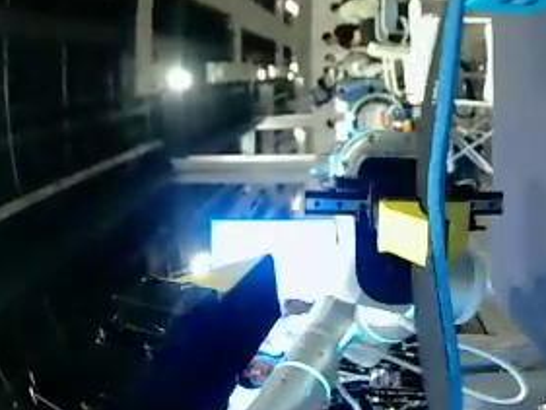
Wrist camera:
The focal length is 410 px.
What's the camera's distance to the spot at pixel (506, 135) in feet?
approximately 2.5 feet
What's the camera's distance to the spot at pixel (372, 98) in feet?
approximately 10.6 feet
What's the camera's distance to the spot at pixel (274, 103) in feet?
approximately 23.7 feet
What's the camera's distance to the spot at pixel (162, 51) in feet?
approximately 20.1 feet
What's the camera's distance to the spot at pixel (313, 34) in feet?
approximately 20.4 feet
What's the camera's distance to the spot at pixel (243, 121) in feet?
approximately 24.1 feet
